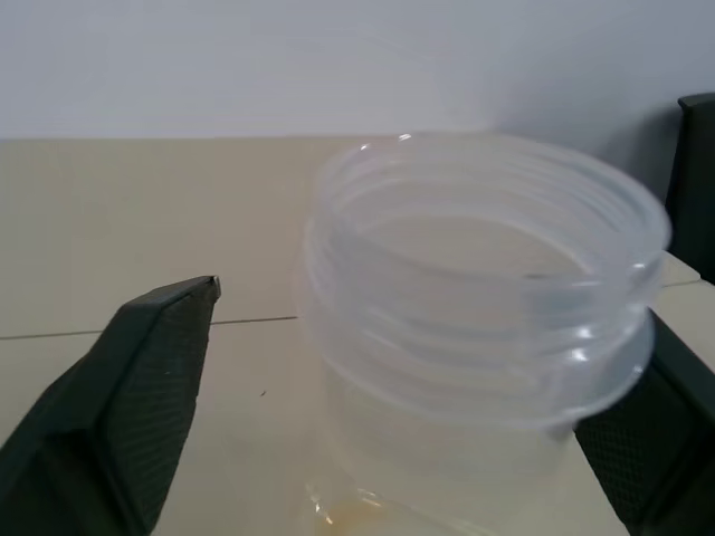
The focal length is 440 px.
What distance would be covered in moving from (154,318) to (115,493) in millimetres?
25

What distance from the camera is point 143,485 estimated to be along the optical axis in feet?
0.210

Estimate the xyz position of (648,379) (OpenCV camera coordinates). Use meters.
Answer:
(0.046, 0.017, 0.067)

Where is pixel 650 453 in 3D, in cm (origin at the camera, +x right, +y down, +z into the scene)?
(4.6, 2.9, 6.7)

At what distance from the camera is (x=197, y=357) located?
0.088m

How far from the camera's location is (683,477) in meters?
0.064

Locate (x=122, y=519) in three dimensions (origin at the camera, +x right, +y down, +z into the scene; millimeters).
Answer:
(-32, 36, 62)

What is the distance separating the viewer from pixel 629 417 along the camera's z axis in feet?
0.226

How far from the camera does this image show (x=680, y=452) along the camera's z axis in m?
0.063

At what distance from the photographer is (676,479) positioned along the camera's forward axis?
0.064 meters

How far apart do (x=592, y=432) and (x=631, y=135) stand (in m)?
0.901

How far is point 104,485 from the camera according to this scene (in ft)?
0.190

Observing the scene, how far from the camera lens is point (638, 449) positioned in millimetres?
69

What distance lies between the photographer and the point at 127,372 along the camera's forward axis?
6.0 centimetres
